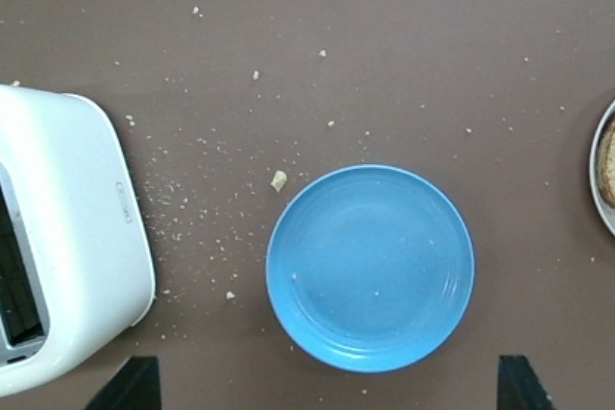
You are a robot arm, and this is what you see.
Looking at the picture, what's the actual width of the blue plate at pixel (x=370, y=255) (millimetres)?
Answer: Looks like 195 millimetres.
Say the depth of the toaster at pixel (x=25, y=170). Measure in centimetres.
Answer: Depth: 39.5 centimetres.
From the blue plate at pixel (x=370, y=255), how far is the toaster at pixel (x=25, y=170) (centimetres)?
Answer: My estimate is 30.5 centimetres.
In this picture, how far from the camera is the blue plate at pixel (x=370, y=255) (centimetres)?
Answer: Maybe 56.2 centimetres.
